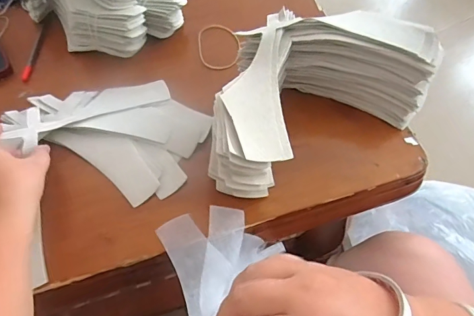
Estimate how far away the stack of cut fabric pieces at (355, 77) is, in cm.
47.8
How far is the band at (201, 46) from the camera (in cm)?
60.1
